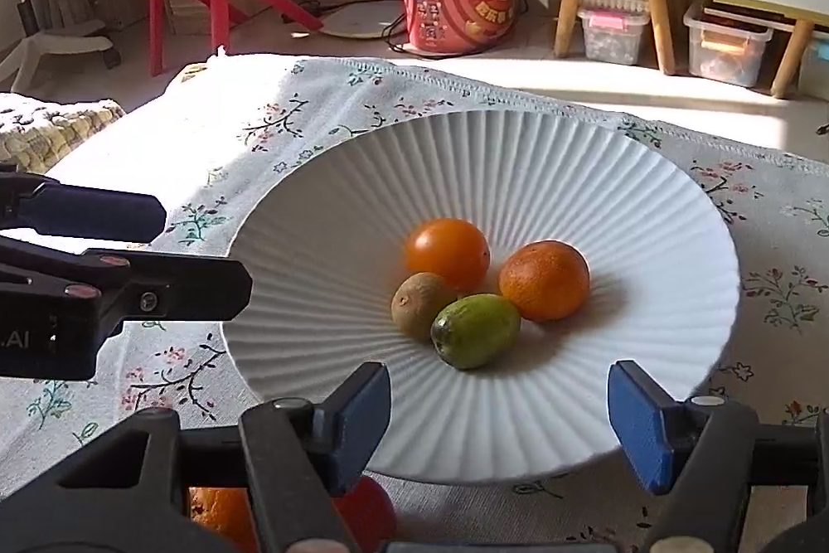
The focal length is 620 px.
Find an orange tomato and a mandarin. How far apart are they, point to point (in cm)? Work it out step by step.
Orange tomato: at (448, 252), depth ≈ 25.9 cm
Mandarin: at (545, 279), depth ≈ 24.0 cm
Offset across the image ≈ 4.1 cm
Depth offset = 25.9 − 24.0 = 1.9 cm
Distance = √(offset across the image² + depth offset²) = √(4.1² + 1.9²) = 4.5 cm
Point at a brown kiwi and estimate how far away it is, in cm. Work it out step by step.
Location: (421, 304)
Edge pixels: (401, 333), (437, 276)
Size in pixels = √((437 − 401)² + (333 − 276)²) = 67 px
Actual size ≈ 2.8 cm
Distance = focal length × actual size / size in pixels = 620 × 2.8 / 67 = 25.9 cm
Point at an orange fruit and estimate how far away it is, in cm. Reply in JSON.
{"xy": [222, 518], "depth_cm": 16.3}
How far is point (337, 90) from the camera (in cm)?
42.0
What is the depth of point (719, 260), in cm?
23.4
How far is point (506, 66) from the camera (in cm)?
122.2
